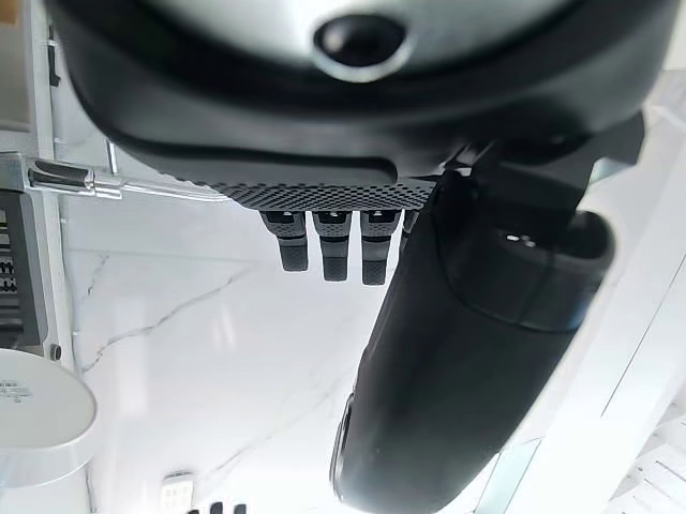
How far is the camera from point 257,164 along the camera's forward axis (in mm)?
63

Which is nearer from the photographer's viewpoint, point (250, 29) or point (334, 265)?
point (250, 29)

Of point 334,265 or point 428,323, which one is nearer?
point 428,323

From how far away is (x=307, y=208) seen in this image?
12.3 cm

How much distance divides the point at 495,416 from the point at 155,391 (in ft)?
2.71

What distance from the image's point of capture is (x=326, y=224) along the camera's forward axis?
156 millimetres

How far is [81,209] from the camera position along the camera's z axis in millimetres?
529

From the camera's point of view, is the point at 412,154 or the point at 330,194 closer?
the point at 412,154

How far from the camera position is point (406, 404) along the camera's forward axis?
2.88 inches

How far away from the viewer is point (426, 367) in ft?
0.23

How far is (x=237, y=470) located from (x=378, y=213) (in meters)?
1.01

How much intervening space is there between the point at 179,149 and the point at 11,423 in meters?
0.41

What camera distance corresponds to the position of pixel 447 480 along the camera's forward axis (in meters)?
0.08

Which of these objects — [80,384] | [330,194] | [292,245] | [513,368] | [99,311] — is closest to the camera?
[513,368]

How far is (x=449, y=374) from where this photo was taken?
2.70 inches

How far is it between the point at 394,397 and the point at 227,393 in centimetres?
83.5

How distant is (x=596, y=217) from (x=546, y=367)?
0.099ft

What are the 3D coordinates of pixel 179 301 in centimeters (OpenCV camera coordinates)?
(-36.3, 6.3, 66.1)

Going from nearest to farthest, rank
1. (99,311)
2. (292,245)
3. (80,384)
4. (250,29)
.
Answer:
1. (250,29)
2. (292,245)
3. (80,384)
4. (99,311)

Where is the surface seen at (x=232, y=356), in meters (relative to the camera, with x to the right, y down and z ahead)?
(-0.297, 0.202, 0.765)

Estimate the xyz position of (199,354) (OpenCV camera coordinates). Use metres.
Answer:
(-0.353, 0.189, 0.727)

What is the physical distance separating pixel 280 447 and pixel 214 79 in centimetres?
106.4

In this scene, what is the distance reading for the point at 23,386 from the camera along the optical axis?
0.34 meters
